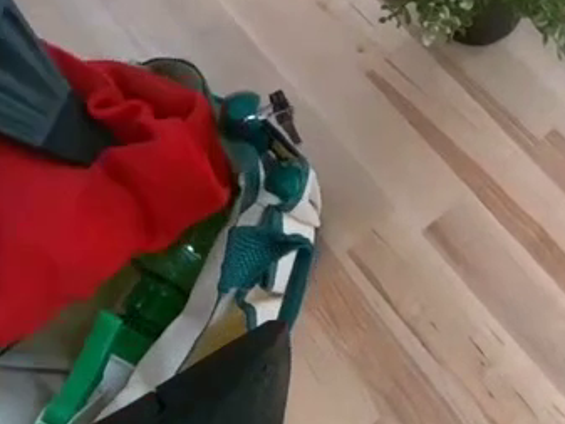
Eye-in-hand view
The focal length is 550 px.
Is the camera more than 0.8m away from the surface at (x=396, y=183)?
No.

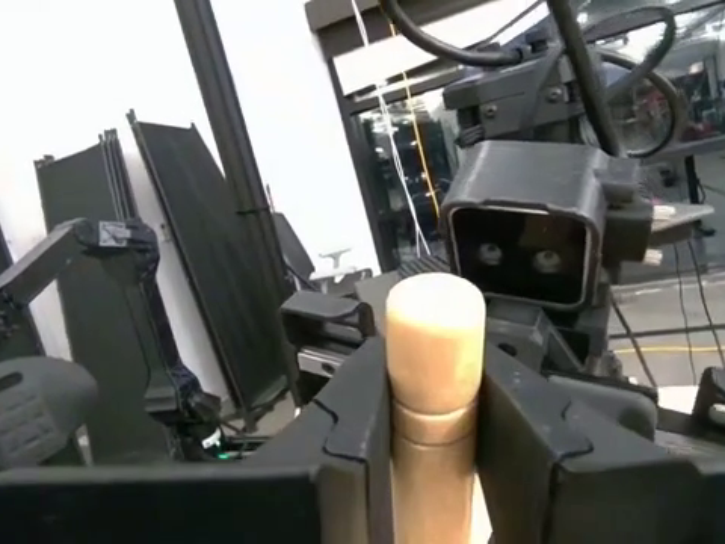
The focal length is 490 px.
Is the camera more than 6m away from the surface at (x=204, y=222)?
No.

